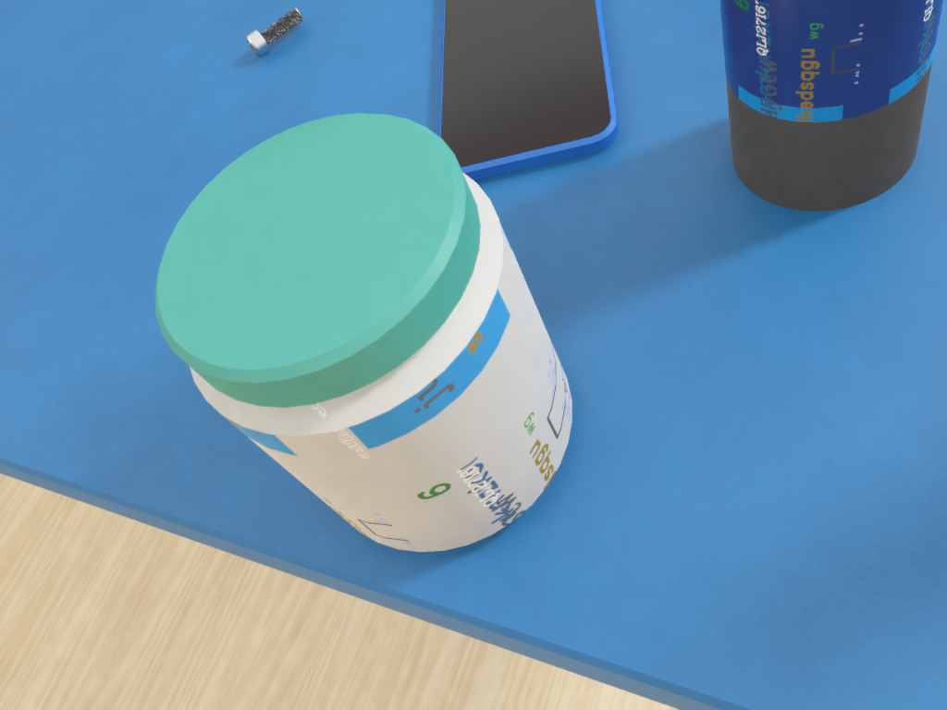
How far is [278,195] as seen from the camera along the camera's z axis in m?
0.199

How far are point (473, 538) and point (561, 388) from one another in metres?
0.051

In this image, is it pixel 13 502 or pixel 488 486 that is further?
pixel 13 502

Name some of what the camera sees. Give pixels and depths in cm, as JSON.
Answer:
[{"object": "bolt", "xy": [273, 32], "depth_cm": 42.7}]

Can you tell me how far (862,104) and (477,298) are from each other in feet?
0.444

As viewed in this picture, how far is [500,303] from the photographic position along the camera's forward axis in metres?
0.192

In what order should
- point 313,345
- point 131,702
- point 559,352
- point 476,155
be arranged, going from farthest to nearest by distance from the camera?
point 131,702 → point 476,155 → point 559,352 → point 313,345

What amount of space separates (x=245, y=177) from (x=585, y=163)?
0.505 ft

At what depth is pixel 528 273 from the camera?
0.299m

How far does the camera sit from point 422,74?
1.252ft

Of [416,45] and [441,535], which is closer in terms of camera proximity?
[441,535]

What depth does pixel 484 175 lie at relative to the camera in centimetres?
32.9

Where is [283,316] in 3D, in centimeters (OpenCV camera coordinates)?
(-4.1, -0.8, 17.7)

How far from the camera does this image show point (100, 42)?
0.497 metres

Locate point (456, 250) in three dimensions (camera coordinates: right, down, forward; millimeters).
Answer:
(-4, -22, 176)

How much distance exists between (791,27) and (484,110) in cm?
14.7

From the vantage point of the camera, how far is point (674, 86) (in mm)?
327

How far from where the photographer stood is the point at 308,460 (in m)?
0.197
